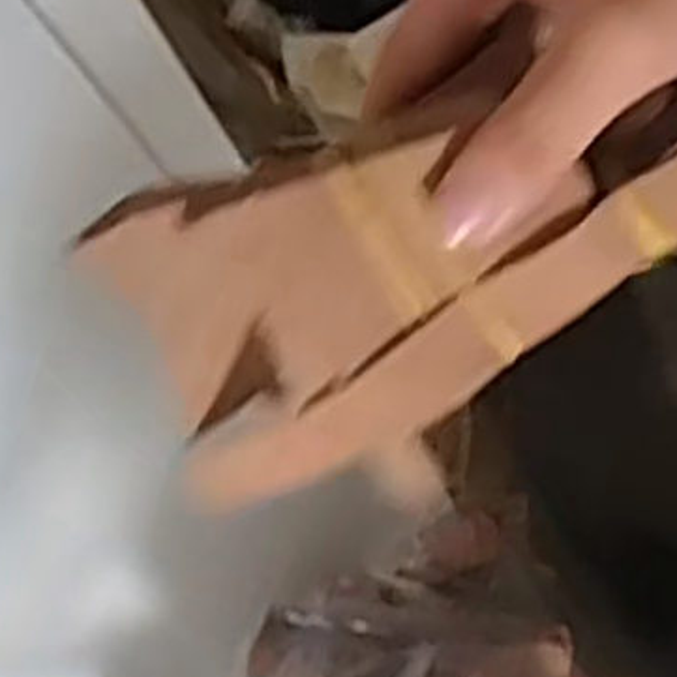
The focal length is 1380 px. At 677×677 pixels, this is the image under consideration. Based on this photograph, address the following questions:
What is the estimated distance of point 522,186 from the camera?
32.3 centimetres

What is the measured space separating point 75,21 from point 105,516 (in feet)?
1.01

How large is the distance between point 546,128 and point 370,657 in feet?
1.29

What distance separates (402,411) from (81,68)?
571mm

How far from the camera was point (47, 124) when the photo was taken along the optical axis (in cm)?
86.1

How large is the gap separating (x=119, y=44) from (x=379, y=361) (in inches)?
22.67

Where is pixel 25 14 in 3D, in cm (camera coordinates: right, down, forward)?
(-19.5, -20.3, 86.9)

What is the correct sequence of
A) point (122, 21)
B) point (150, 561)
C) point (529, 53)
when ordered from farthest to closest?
point (122, 21) → point (150, 561) → point (529, 53)

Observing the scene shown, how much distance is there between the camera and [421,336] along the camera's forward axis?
1.131 feet

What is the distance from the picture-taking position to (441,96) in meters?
0.36

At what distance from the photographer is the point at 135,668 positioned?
80.4cm

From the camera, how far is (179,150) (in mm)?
849

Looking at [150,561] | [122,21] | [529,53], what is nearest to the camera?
[529,53]

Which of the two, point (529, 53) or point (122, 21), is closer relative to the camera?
point (529, 53)

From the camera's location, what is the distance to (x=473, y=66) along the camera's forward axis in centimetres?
35.8

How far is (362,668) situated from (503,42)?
374mm

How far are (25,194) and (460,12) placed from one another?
559 mm

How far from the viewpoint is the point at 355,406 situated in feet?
1.16

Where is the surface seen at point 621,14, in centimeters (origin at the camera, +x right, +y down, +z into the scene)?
(6.4, -7.4, 30.7)

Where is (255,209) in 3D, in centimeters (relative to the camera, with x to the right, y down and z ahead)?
(-2.0, -3.2, 33.8)

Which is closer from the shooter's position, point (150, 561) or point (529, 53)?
point (529, 53)

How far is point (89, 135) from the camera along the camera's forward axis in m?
0.86

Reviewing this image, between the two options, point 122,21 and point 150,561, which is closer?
point 150,561
